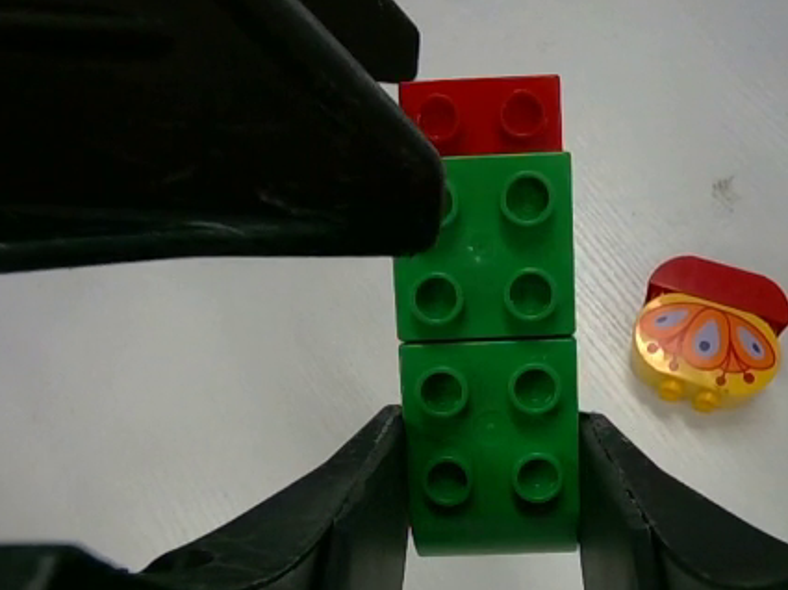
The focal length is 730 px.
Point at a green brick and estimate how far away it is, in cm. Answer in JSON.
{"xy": [495, 275], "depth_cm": 12.6}
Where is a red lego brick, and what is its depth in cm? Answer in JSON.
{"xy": [690, 275], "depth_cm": 32.6}
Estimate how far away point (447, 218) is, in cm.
12.4
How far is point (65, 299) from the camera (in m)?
0.397
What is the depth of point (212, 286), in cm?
38.8
